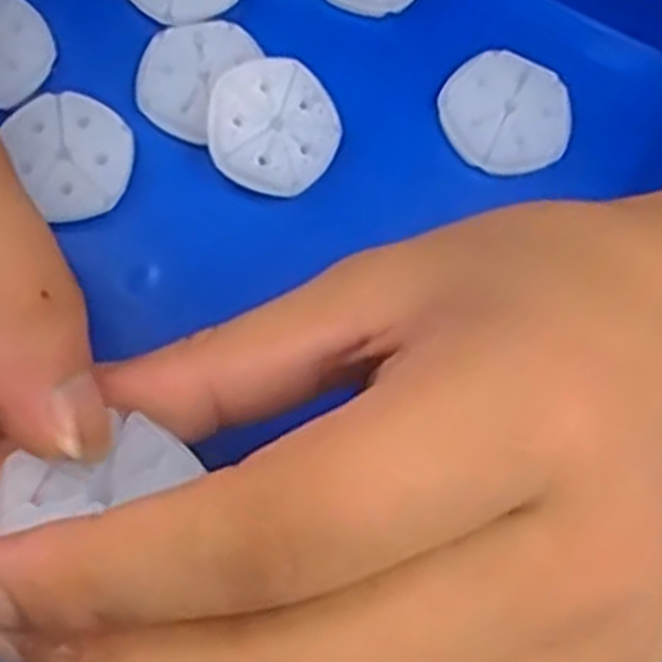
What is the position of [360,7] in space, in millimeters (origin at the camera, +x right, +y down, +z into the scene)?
(9, -100, 310)

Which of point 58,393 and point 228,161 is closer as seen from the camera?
point 58,393

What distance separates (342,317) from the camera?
189 mm

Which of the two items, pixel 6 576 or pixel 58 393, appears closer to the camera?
pixel 6 576

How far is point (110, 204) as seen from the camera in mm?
277

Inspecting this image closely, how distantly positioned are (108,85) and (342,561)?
0.192 meters

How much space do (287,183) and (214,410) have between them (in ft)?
0.368

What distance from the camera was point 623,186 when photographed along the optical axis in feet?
1.021

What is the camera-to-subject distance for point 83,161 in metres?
0.278

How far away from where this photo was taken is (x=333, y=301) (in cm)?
19.2

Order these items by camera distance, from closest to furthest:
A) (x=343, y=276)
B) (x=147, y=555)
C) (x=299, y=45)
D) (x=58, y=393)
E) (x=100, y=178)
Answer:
(x=147, y=555) < (x=58, y=393) < (x=343, y=276) < (x=100, y=178) < (x=299, y=45)

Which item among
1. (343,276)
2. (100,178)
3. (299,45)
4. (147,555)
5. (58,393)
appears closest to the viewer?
(147,555)

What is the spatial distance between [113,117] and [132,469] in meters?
0.137

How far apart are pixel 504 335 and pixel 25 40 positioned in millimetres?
196

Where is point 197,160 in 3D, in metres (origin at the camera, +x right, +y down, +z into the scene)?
(-0.039, -0.050, 0.294)

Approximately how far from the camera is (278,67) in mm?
284

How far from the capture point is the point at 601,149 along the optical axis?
319mm

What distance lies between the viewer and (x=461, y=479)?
14.7 cm

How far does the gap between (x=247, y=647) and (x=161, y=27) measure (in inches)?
8.09

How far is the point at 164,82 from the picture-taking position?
29.0cm

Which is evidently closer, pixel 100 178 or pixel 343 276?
pixel 343 276

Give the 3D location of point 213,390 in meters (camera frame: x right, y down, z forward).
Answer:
(-0.022, 0.011, 0.186)

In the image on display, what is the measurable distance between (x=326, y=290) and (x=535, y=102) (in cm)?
13.8
